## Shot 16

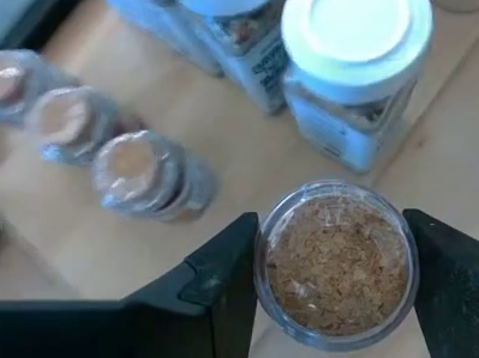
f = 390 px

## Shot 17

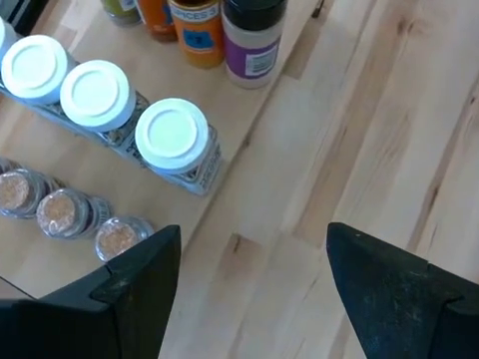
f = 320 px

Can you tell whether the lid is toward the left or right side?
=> left
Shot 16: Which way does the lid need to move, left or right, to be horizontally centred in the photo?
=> left
